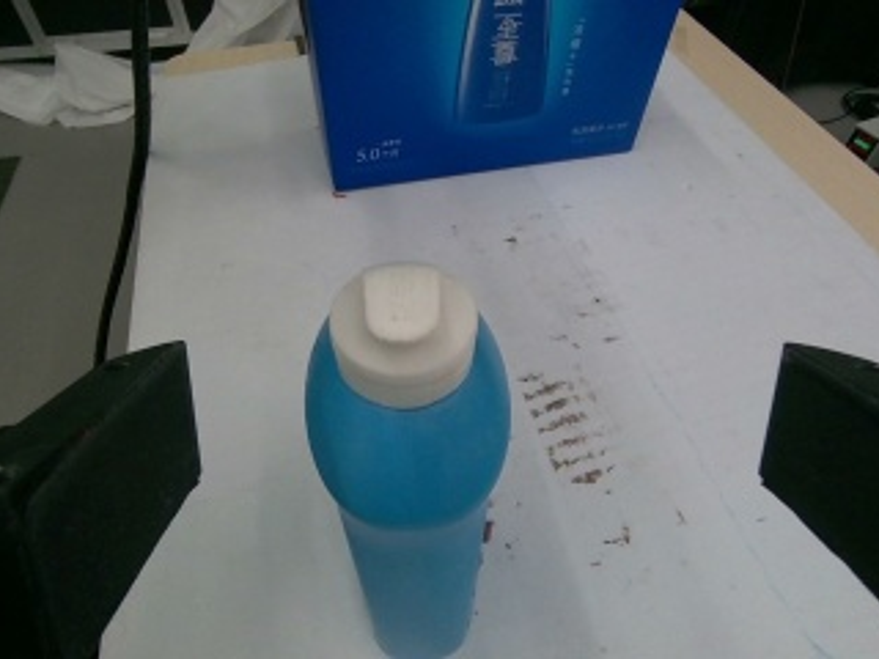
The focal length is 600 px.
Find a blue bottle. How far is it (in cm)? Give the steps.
Pixel: (407, 418)
Edges: (317, 461), (501, 461)
Apparent span = 501 - 317 = 184 px
Real span ≈ 4.3 cm
Distance from the camera = focal length * real span / apparent span = 600 * 4.3 / 184 = 14.0 cm
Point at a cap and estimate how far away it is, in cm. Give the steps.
Pixel: (405, 317)
Edges: (330, 336), (476, 336)
Apparent span = 476 - 330 = 146 px
Real span ≈ 3.0 cm
Distance from the camera = focal length * real span / apparent span = 600 * 3.0 / 146 = 12.3 cm
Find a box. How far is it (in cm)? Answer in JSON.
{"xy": [473, 86], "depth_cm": 41.0}
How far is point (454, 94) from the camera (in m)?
0.411
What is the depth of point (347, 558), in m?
0.282
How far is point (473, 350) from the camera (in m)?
0.132
